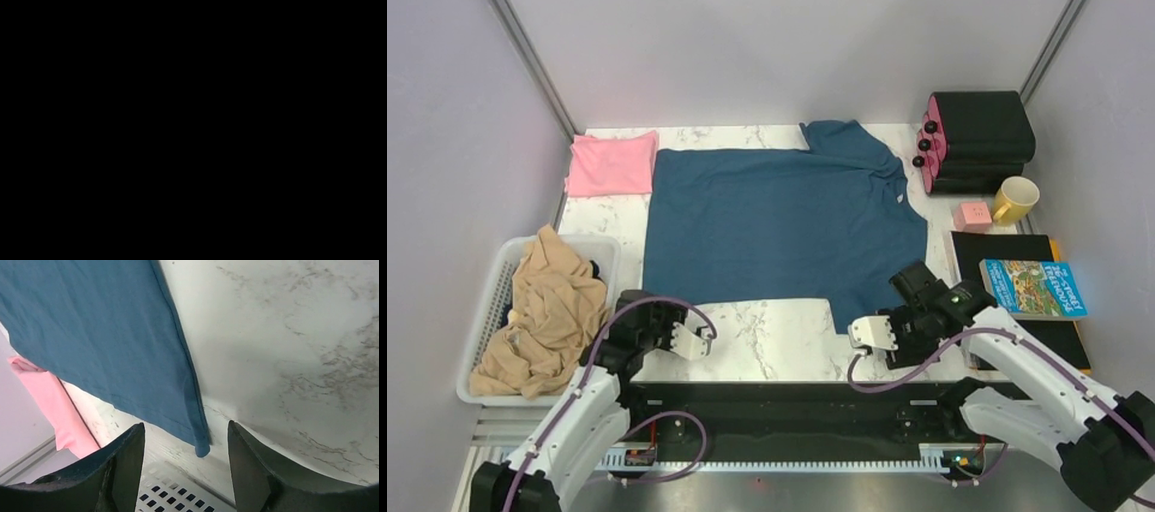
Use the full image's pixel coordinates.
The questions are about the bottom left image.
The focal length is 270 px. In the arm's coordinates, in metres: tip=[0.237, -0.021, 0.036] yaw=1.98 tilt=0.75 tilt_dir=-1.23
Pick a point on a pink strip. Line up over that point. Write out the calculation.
Pink strip: pixel (57, 415)
Where the gripper would land: (215, 401)
Error right in the image ≈ -0.308 m
Error up in the image ≈ -0.245 m
Image right, in the arm's axes = (cos(yaw), sin(yaw)) = (cos(1.98), sin(1.98)) = (-0.398, 0.917)
Image up, in the arm's axes = (-sin(yaw), cos(yaw)) = (-0.917, -0.398)
Move = error right · image right + error up · image up = -0.308 · (-0.398, 0.917) + (-0.245) · (-0.917, -0.398) = (0.347, -0.185) m
Goal = tip + move = (0.237, -0.021) + (0.347, -0.185) = (0.584, -0.206) m
Length of the move = √(0.347² + (-0.185)²) = 0.393 m
Lined up before moving (within 0.02 m)? 0.393 ≥ 0.02, so no
